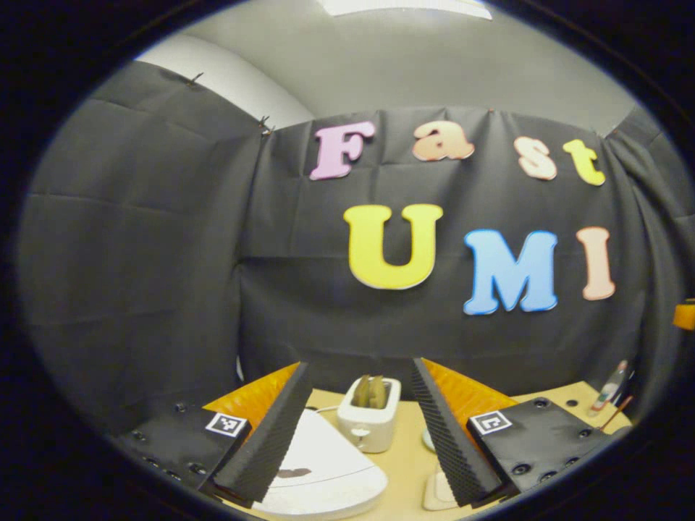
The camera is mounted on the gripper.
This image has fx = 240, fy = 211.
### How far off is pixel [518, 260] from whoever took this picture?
about 0.660m

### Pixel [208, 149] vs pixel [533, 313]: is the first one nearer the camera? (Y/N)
N

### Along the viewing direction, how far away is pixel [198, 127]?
about 0.721m

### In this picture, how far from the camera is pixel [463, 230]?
about 0.747m

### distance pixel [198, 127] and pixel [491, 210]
about 1.304m

